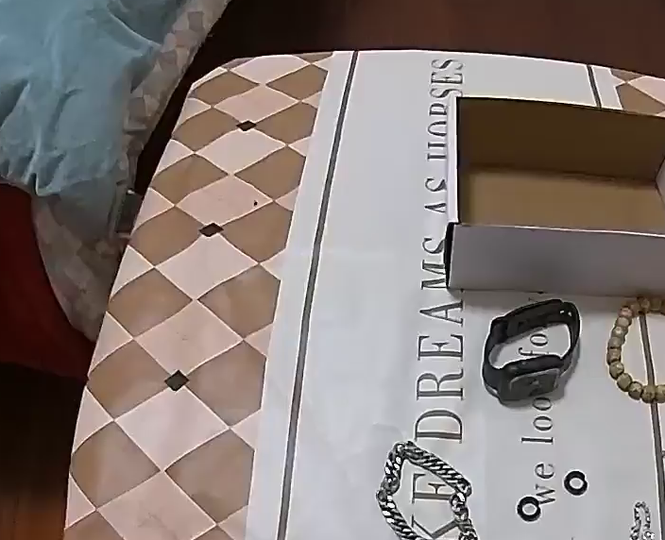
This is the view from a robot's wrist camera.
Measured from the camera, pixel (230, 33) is 55.6 inches away.
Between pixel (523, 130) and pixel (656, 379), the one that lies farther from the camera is pixel (523, 130).
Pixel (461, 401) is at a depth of 13.1 inches.
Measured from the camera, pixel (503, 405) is 12.9 inches away.
